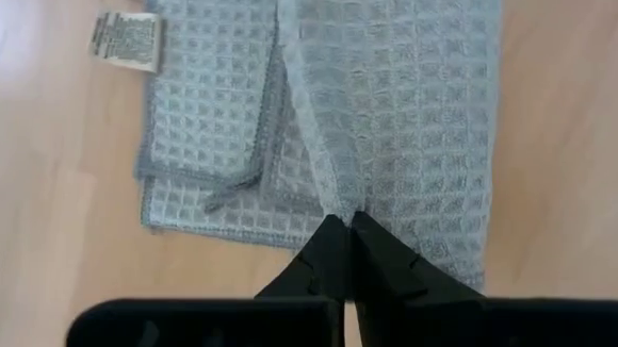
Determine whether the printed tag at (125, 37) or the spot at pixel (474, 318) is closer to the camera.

In the depth comparison of the printed tag at (125, 37) and the spot at pixel (474, 318), the closer one is the spot at pixel (474, 318).

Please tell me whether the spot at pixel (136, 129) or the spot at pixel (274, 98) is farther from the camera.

Comparing how far the spot at pixel (136, 129) and the spot at pixel (274, 98) are from the camera, the farther is the spot at pixel (136, 129).

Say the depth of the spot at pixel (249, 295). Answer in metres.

The depth of the spot at pixel (249, 295) is 0.15 metres.

